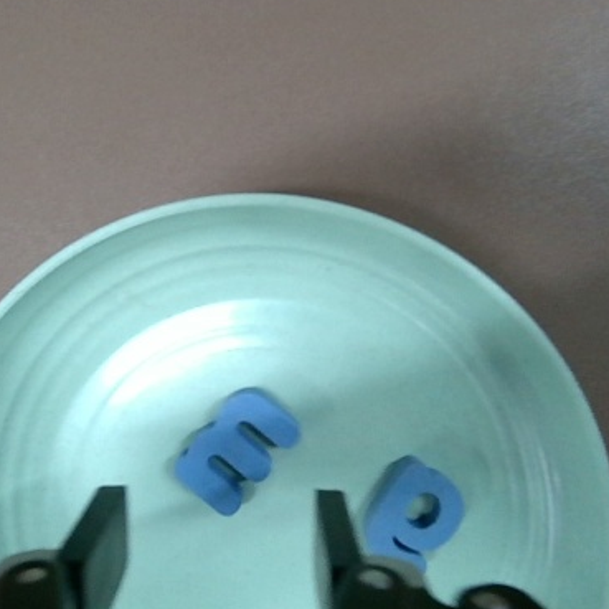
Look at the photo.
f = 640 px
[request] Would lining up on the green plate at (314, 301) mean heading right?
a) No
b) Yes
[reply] b
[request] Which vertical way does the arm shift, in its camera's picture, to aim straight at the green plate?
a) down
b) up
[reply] b
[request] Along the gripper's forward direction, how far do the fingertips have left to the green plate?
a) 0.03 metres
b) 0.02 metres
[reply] a
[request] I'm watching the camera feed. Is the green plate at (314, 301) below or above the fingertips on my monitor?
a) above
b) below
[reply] a
